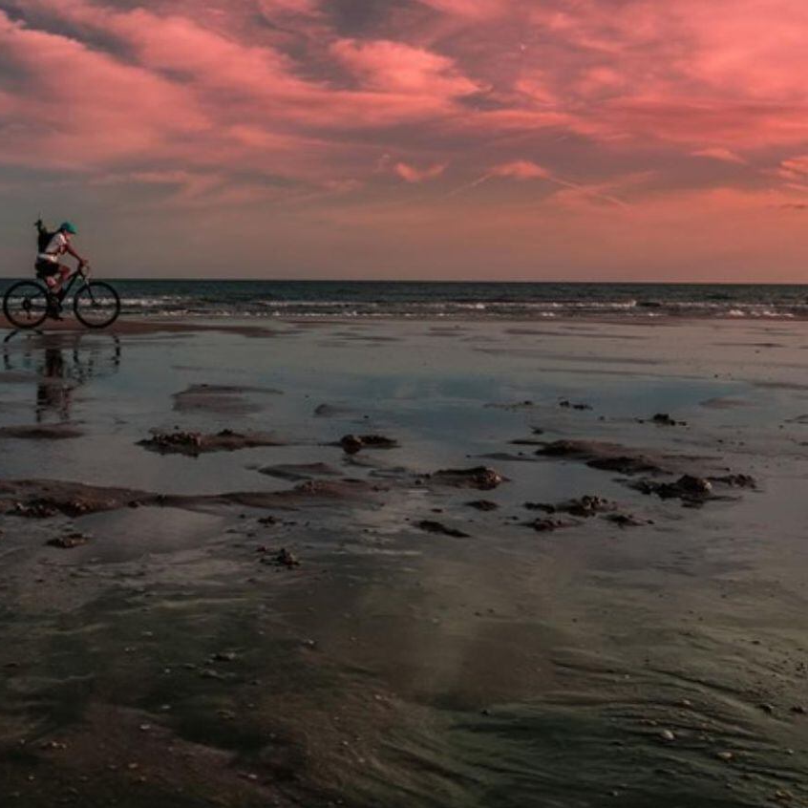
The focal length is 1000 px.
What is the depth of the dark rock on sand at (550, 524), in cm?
677.0
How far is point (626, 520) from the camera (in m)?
6.969
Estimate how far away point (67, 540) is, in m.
5.992
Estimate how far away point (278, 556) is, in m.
5.742
